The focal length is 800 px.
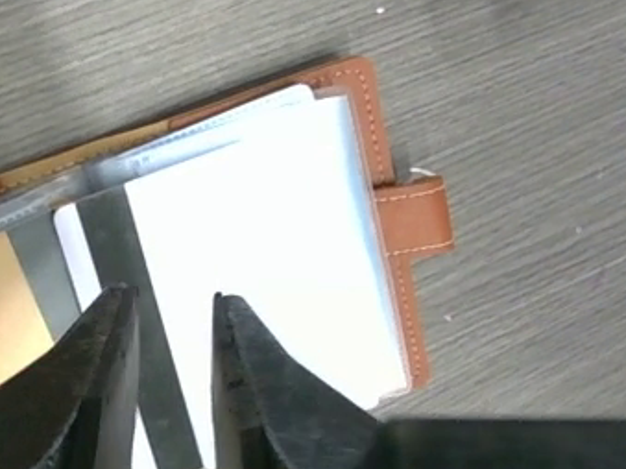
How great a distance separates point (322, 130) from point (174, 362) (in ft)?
0.232

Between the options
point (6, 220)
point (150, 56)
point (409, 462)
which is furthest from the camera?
point (150, 56)

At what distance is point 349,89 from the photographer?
0.215 m

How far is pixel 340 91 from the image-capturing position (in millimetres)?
210

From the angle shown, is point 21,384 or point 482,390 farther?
point 482,390

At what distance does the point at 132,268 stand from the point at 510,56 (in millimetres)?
134

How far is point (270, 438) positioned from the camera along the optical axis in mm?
77

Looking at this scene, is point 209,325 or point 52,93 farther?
point 209,325

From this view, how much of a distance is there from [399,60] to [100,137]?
0.293 ft

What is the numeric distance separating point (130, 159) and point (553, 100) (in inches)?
5.59

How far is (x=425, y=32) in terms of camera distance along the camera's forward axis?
0.765ft

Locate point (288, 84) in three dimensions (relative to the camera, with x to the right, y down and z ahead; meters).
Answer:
(-0.007, -0.039, 0.208)

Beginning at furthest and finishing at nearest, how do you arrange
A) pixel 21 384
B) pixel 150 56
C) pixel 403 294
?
pixel 403 294
pixel 150 56
pixel 21 384

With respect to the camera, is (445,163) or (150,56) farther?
(445,163)

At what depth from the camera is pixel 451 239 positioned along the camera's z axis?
0.237 meters

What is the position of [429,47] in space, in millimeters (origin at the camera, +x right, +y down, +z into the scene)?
(32, -54, 235)

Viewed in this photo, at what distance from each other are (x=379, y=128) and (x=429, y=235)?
0.034m

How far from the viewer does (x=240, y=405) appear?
89mm

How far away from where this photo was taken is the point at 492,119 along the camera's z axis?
0.254m

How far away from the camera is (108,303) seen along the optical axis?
0.420 ft

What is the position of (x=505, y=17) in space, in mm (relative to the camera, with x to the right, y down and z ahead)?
(56, -64, 245)

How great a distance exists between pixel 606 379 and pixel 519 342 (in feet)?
0.161

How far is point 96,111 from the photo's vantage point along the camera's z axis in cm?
19.2
